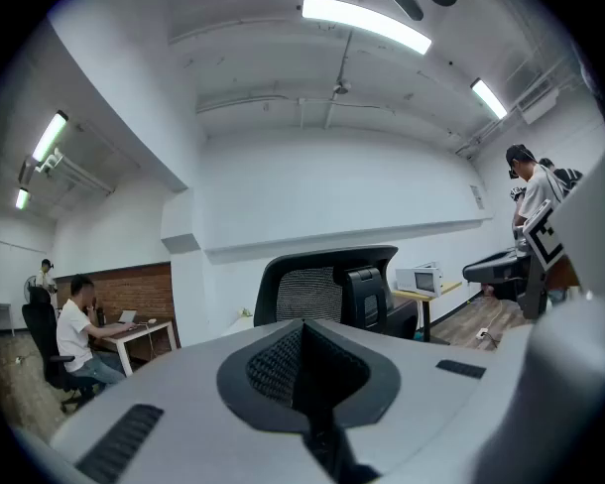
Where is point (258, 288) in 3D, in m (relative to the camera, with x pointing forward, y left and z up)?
(1.521, 0.470, -0.493)

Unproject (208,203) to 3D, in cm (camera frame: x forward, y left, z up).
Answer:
(150.1, 105.6, 43.3)

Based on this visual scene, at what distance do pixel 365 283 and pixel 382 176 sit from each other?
210.3 cm

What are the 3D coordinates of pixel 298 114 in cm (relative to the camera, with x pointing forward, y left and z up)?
(166.4, 5.8, 172.6)

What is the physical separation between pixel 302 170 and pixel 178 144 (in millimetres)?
1391

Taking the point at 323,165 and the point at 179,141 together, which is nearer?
the point at 179,141

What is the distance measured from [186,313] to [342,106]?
10.274ft

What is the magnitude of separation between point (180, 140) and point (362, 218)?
217.5 cm

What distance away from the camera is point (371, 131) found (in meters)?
1.97

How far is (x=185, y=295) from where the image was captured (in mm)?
1275

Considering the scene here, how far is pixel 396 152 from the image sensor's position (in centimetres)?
193.9

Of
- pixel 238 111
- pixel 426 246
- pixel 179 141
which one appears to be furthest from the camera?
pixel 426 246

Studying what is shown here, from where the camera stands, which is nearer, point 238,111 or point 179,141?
point 179,141

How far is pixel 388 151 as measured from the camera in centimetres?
192.0

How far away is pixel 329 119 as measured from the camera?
1.70 meters

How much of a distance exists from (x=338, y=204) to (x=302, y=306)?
1.54m

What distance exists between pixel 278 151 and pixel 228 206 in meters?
0.94

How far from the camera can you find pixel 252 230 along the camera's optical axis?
58.91 inches

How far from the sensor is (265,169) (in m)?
1.64

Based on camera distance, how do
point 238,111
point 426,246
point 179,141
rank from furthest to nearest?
1. point 426,246
2. point 238,111
3. point 179,141

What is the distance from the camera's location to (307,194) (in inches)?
64.18

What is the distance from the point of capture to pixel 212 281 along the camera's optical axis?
1482 millimetres
